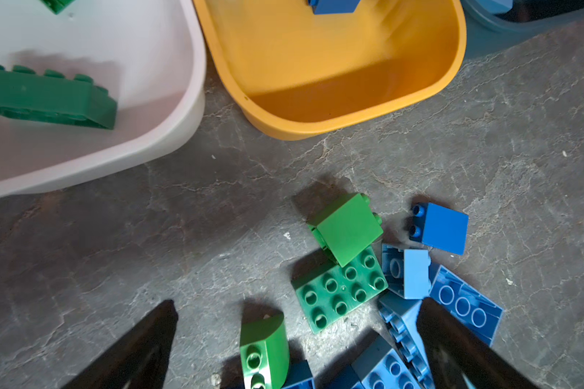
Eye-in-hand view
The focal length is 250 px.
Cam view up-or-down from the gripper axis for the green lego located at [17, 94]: up
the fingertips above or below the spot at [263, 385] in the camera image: above
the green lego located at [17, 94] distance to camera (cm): 13.8
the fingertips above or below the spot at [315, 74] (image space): below
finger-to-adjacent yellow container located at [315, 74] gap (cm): 17.1
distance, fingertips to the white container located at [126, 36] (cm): 21.1
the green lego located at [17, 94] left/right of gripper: left
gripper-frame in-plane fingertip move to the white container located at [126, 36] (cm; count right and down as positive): (-12.4, -9.1)
